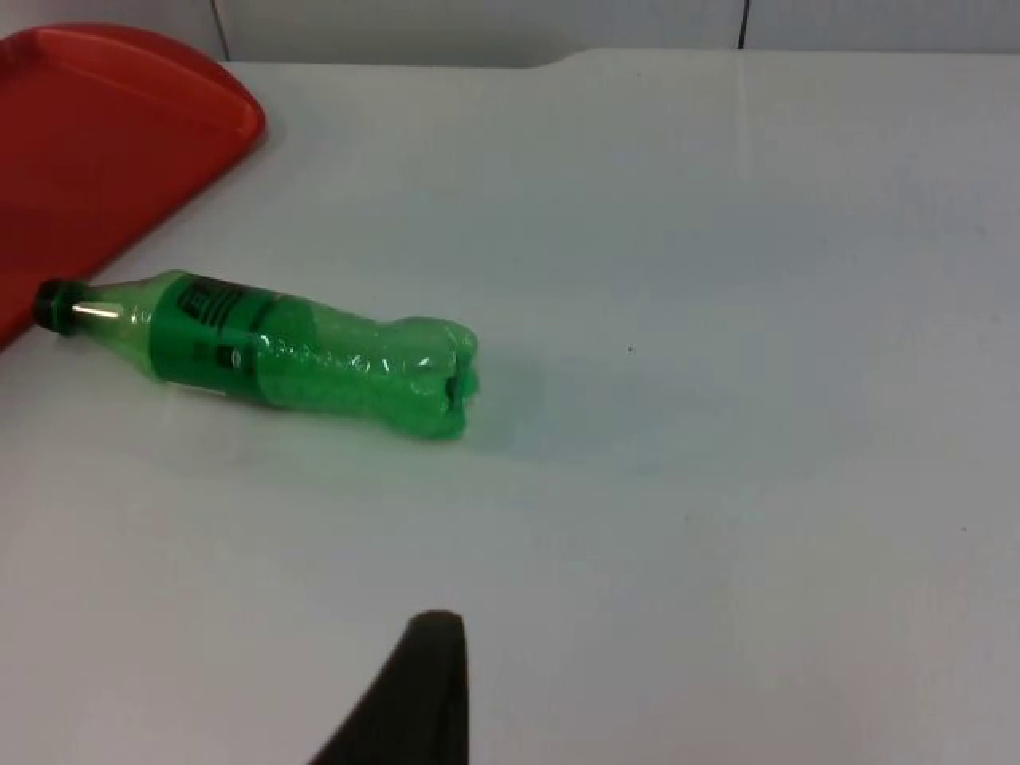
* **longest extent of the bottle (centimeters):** 24
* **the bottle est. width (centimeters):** 5
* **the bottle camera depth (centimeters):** 47
